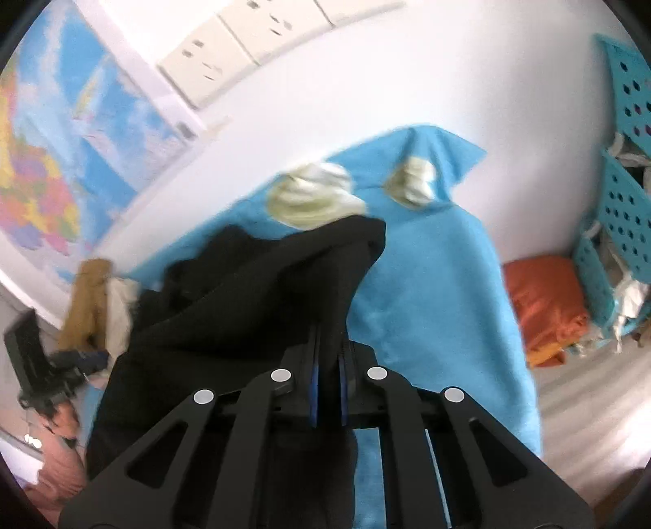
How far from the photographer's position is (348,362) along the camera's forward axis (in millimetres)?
90

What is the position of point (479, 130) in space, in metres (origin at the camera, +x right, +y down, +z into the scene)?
(0.188, -0.169, 0.236)

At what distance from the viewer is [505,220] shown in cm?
35.8

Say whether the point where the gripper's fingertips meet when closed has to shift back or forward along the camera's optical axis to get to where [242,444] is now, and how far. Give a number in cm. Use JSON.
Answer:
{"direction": "back", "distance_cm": 7.9}

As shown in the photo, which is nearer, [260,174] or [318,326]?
[318,326]

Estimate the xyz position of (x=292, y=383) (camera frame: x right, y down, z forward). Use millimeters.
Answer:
(-12, 39, 78)

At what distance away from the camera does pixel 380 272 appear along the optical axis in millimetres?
195

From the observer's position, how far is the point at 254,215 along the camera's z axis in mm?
297

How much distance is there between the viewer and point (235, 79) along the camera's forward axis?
18.9 cm

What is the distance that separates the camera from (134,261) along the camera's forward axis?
380mm

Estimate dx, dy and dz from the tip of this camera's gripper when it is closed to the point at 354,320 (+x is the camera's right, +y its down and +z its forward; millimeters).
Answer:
(19, 4, 58)

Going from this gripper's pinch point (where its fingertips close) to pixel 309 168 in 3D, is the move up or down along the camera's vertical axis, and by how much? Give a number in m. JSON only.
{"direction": "up", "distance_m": 0.146}

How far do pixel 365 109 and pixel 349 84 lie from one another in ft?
0.109

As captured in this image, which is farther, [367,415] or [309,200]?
[309,200]

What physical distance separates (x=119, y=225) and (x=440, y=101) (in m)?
0.506

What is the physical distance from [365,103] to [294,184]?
4.73 inches

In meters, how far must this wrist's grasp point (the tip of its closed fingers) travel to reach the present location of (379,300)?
0.068

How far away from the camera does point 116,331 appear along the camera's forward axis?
0.889 feet

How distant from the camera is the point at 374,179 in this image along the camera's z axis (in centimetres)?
26.6

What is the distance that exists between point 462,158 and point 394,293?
202 millimetres

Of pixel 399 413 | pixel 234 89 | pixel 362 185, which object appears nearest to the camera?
pixel 399 413

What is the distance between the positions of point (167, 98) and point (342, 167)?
22.1cm

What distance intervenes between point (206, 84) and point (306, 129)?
123 millimetres

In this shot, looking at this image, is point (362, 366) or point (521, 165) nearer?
point (362, 366)

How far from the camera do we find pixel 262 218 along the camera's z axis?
29.8cm

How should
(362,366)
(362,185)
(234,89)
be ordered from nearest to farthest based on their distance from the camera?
1. (362,366)
2. (234,89)
3. (362,185)

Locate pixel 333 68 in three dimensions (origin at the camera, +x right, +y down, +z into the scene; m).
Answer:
(0.006, -0.194, 0.190)
